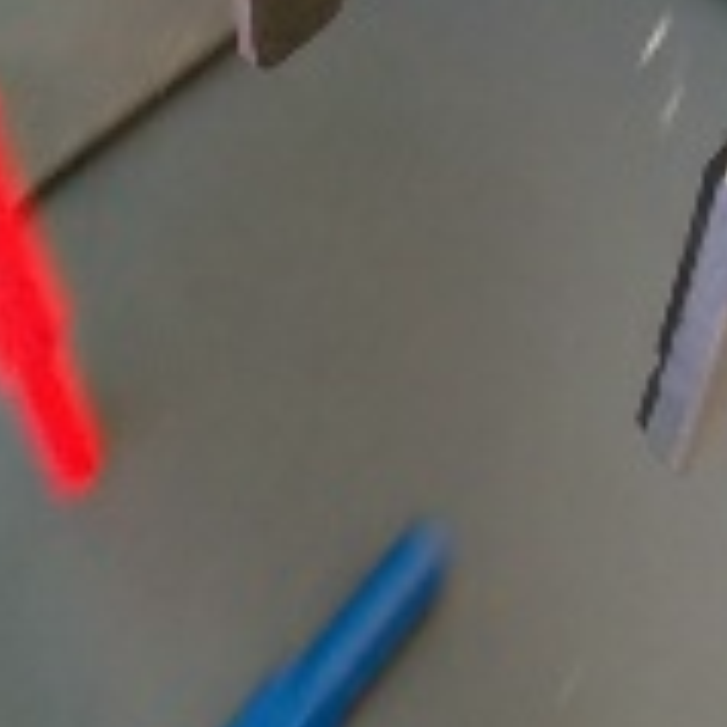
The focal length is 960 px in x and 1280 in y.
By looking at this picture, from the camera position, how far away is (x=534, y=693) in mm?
248

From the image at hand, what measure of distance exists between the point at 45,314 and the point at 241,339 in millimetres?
75

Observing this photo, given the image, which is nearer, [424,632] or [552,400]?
[424,632]

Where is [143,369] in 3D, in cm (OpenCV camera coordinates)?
(-6.9, 0.1, 30.6)

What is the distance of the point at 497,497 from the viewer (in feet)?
0.91

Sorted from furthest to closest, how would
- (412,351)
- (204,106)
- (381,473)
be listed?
(204,106), (412,351), (381,473)

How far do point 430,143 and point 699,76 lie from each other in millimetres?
105

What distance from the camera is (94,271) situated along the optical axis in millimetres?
327

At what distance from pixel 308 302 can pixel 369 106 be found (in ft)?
0.24

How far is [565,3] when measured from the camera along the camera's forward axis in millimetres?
378

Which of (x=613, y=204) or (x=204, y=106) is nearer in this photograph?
(x=613, y=204)

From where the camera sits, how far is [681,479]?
0.28m

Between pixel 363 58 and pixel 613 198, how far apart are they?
0.11m

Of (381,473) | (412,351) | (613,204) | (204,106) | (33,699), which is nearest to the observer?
(33,699)

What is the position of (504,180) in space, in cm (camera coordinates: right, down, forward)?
(5.0, -4.8, 33.5)

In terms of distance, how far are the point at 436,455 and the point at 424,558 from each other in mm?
39

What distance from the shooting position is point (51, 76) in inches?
13.32

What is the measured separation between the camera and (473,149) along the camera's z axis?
0.34m

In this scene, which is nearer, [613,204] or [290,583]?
[290,583]

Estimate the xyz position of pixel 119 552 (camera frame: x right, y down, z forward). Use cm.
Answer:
(-6.9, 4.0, 27.5)

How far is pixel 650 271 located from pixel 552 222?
0.04 metres

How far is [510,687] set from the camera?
0.817 ft

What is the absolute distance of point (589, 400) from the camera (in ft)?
0.95
